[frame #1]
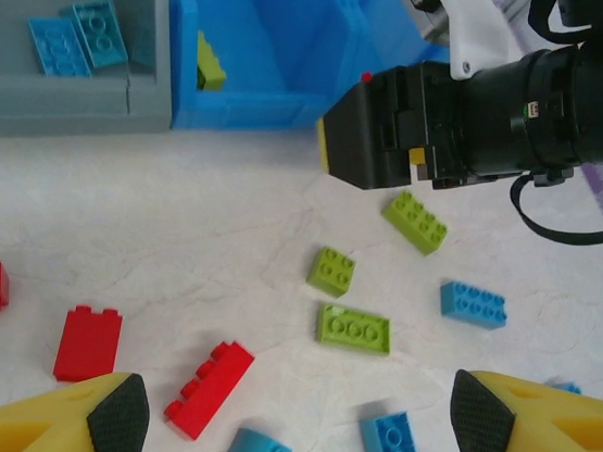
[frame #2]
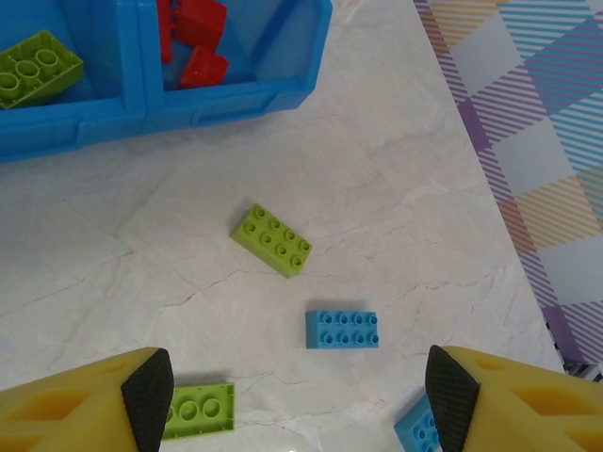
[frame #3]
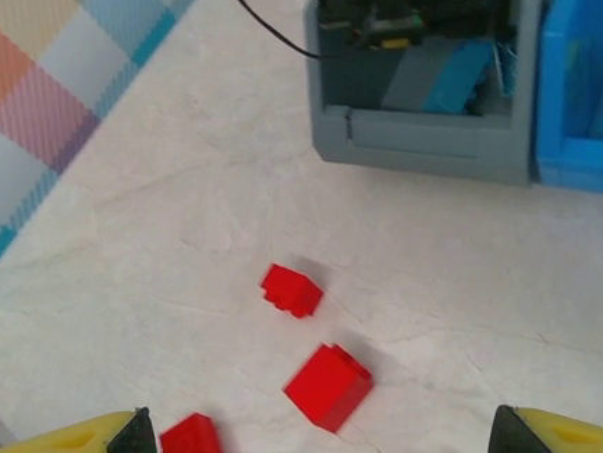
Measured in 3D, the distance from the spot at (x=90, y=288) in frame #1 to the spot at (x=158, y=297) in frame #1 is 0.05 m.
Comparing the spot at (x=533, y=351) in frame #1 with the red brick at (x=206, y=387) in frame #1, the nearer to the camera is the red brick at (x=206, y=387) in frame #1.
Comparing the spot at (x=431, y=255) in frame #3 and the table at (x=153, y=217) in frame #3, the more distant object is the table at (x=153, y=217) in frame #3.
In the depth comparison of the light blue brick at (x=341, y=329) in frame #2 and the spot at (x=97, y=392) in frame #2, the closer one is the spot at (x=97, y=392) in frame #2.
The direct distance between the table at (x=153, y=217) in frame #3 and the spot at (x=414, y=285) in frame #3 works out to 0.27 m.
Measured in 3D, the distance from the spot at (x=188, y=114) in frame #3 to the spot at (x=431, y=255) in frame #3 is 0.32 m.
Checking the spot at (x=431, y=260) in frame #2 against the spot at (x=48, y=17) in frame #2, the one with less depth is the spot at (x=48, y=17) in frame #2.
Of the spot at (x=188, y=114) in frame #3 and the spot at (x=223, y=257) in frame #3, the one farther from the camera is the spot at (x=188, y=114) in frame #3.
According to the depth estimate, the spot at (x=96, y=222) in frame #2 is 0.26 m from the camera.
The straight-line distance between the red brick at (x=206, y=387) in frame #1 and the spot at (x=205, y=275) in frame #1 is 0.09 m.
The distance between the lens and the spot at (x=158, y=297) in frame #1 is 0.31 m.
